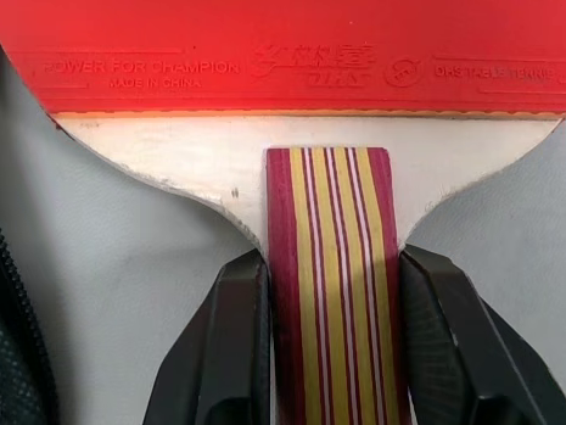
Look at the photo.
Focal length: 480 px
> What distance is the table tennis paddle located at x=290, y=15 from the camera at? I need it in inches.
About 4.0 inches from the camera.
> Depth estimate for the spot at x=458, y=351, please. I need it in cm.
Somewhere near 6.3 centimetres.
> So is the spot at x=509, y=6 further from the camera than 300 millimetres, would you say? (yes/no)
no
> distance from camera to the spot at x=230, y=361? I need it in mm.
63 millimetres or so.
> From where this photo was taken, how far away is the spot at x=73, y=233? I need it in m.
I'd say 0.106 metres.
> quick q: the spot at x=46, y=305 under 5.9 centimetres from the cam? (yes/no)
no
